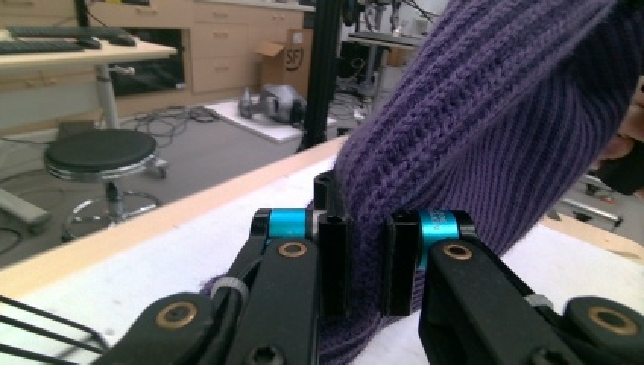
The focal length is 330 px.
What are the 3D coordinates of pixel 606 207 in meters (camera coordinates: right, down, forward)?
(1.803, 0.162, 2.072)

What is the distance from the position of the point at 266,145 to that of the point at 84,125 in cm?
118.6

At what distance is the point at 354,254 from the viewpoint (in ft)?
0.285

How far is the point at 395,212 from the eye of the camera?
0.271 feet

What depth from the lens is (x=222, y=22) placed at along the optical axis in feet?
9.207

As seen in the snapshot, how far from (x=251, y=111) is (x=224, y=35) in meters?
0.806

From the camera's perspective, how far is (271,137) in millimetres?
2387

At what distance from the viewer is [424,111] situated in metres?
0.077

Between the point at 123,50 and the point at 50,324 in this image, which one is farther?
the point at 123,50

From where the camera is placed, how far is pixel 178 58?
268.1 cm

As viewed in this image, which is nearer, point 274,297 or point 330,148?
point 274,297

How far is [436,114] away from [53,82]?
1998mm

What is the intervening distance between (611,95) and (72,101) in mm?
2059

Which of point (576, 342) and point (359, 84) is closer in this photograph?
point (576, 342)

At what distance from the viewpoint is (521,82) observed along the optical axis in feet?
0.240

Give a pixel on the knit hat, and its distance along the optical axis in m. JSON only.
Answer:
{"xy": [473, 123], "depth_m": 0.075}

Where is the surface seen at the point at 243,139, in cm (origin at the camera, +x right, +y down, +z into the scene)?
(-56.8, -31.0, 238.7)

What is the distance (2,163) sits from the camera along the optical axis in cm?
171.7
